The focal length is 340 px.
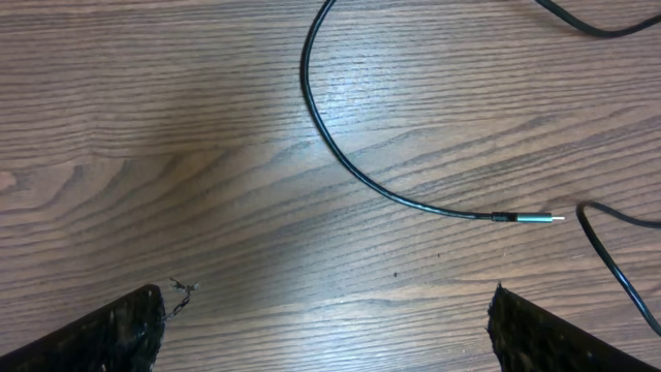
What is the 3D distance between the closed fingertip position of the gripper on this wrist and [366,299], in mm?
173

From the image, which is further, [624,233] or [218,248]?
[624,233]

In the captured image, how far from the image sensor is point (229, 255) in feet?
0.78

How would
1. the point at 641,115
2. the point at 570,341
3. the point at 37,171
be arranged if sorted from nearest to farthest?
1. the point at 570,341
2. the point at 37,171
3. the point at 641,115

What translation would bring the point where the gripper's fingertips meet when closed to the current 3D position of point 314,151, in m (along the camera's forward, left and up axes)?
(0.139, 0.011, 0.058)

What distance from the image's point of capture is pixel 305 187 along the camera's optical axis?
23.7 cm

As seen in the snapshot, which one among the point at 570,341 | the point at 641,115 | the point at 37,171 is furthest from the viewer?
the point at 641,115

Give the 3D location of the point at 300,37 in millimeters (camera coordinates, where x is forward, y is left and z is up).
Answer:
(220, 21, 98)

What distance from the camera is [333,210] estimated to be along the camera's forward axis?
0.24 m

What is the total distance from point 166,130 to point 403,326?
0.744 ft

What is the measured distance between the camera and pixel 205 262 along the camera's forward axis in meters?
0.24

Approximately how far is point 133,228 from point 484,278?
0.27 meters

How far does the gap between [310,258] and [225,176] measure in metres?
0.08

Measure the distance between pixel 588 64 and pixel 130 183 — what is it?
0.34 metres

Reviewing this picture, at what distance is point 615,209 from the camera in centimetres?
27.6

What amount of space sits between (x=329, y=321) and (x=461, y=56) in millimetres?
218

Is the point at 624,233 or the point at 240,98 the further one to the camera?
the point at 624,233

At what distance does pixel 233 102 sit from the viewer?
0.727 ft

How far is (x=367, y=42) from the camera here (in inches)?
8.93

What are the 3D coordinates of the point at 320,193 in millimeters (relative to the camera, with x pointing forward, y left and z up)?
(239, 8, -5)

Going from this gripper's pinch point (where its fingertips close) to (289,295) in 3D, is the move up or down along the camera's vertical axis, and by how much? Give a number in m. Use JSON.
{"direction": "down", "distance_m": 0.047}

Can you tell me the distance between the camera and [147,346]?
86 mm

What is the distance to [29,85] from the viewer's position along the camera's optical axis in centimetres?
20.4

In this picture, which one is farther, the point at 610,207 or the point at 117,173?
the point at 610,207

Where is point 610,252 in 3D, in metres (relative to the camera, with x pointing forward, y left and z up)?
(0.283, -0.238, -0.056)

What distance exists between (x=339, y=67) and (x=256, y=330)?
0.20 m

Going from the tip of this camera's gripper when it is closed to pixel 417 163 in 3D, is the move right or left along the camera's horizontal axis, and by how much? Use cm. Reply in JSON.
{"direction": "right", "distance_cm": 6.4}
